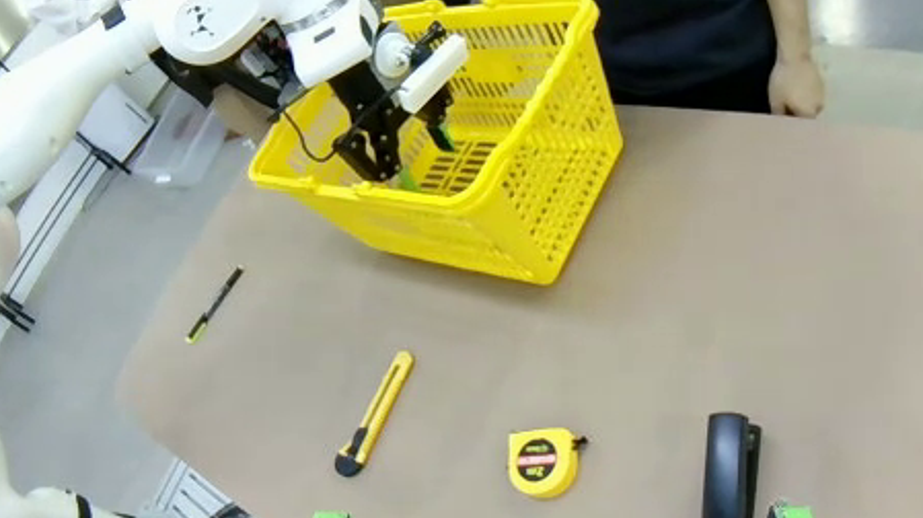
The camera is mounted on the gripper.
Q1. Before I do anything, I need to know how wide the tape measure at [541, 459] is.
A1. 6.1 cm

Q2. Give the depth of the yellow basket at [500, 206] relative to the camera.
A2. 61.4 cm

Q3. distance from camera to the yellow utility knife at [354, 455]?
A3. 73.2 cm

